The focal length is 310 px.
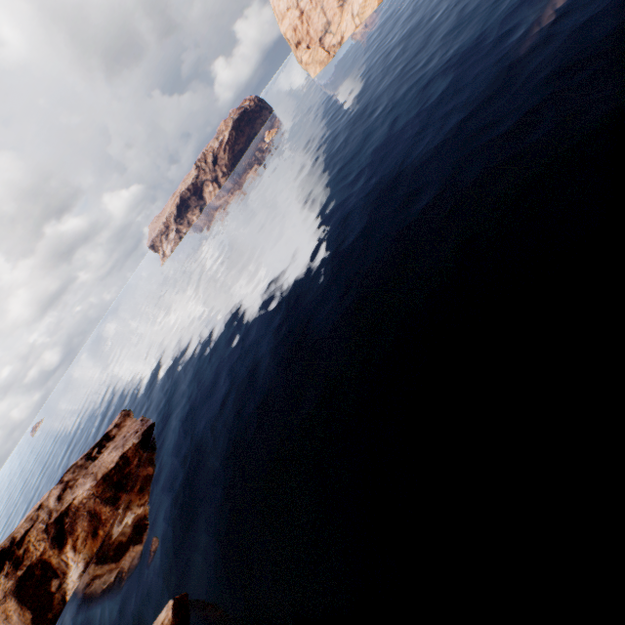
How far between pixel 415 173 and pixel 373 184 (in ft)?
20.2

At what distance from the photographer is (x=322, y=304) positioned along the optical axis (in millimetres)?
30547

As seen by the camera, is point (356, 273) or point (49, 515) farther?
point (49, 515)

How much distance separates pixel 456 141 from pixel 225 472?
119 feet

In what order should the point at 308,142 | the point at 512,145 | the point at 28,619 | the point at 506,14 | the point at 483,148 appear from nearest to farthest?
the point at 512,145 → the point at 483,148 → the point at 506,14 → the point at 28,619 → the point at 308,142

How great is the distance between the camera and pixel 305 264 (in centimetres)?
3816

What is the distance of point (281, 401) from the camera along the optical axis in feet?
89.4

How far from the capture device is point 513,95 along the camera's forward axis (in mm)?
25688

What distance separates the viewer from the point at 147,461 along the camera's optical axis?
42.4 m

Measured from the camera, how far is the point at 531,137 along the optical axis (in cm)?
2178

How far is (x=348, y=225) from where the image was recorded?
3519 cm

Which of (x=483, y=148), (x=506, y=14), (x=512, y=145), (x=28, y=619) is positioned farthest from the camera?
(x=28, y=619)

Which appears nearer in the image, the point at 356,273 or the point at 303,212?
the point at 356,273

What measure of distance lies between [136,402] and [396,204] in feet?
201

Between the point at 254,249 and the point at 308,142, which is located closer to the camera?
the point at 254,249

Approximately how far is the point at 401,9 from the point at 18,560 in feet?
383

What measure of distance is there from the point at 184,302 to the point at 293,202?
4130 centimetres

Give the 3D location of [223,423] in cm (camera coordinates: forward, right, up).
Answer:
(3278, -937, -1163)

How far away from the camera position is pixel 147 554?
3039cm

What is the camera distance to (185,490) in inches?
1236

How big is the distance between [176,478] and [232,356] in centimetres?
1441

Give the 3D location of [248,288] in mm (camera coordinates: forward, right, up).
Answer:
(48688, -9966, 3728)

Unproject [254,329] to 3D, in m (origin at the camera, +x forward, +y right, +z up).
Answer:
(39.16, -7.28, -2.14)
